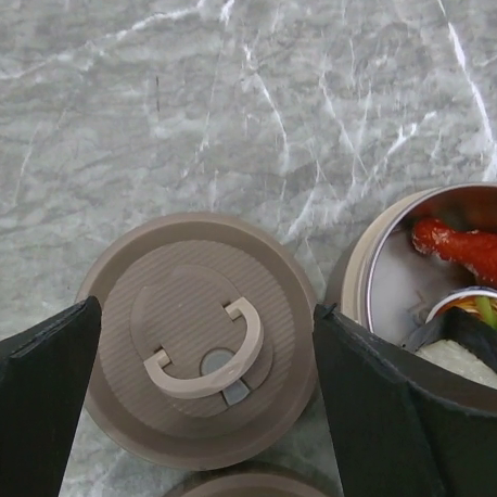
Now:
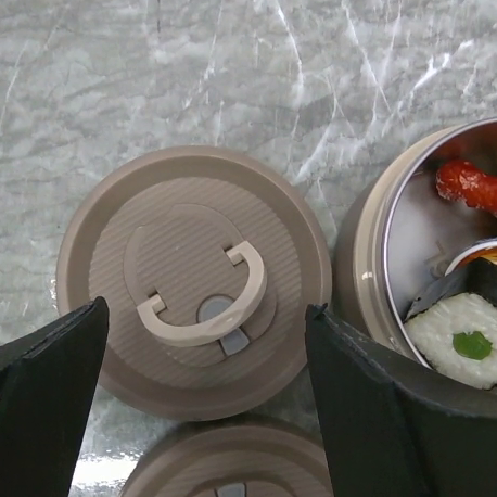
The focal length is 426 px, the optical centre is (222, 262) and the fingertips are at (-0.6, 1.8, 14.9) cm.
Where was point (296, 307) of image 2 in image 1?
[291, 357]
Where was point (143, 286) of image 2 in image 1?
[149, 342]
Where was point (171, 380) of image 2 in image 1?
[177, 431]
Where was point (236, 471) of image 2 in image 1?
out of view
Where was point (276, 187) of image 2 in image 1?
[268, 247]
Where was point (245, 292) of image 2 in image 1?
[244, 345]
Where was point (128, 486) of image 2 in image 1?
out of view
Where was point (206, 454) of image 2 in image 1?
out of view
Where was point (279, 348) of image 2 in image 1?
[277, 396]
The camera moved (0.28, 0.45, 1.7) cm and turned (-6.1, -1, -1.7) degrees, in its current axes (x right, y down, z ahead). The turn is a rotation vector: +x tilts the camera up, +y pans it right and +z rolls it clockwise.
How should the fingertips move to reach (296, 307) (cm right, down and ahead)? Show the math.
Match in image 1: (291, 357)
Lens distortion: small
Corrected for the turn = (291, 357) rotated by (6.1, 1, 1.7) degrees = (295, 313)
Shift in y = 313 − 307 = 6 px, too small to triangulate
Depth by eye ≈ 18.2 cm
Right of the camera = (x − centre x) × depth ÷ focal length = (296 − 222) × 18.2 ÷ 426 = 3.2 cm
Down from the camera = (y − centre y) × depth ÷ focal length = (307 − 262) × 18.2 ÷ 426 = 1.9 cm
From the fingertips = (right, down, depth) − fingertips = (3.2, 1.9, 18.2) − (-0.6, 1.8, 14.9) = (3.8, 0.1, 3.3) cm
Between the fingers? no
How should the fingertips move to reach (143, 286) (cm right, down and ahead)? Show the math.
Match in image 1: (149, 342)
Lens distortion: small
Corrected for the turn = (149, 342) rotated by (6.1, 1, 1.7) degrees = (156, 294)
Shift in x = 156 − 143 = 13 px
Pixels from centre = 156 − 222 = -66 px
Depth = (focal length × move right − pixels from centre × move ahead) ÷ shift = (426 × 0.28 − (-66) × 1.7) ÷ 13 = (119.28 − (-112.2)) ÷ 13 = 231.48 ÷ 13 = 17.8 cm
Right of the camera = (x − centre x) × depth ÷ focal length = (143 − 222) × 17.8 ÷ 426 = -3.3 cm
Down from the camera = (y − centre y) × depth ÷ focal length = (286 − 262) × 17.8 ÷ 426 = 1.0 cm
From the fingertips = (right, down, depth) − fingertips = (-3.3, 1.0, 17.8) − (-0.6, 1.8, 14.9) = (-2.7, -0.8, 2.9) cm
Between the fingers? no
